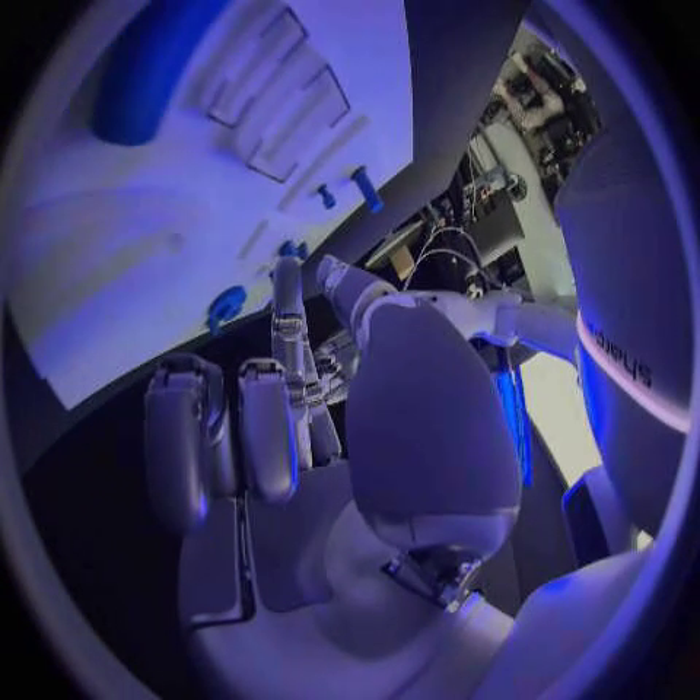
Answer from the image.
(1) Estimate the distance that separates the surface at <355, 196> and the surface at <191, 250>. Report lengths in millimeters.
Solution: 215
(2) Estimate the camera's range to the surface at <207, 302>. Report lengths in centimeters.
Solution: 21.9
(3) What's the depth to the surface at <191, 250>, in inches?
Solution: 5.1
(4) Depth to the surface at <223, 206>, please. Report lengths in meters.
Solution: 0.121
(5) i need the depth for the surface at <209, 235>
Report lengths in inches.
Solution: 5.3
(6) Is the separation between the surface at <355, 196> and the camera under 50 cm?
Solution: yes
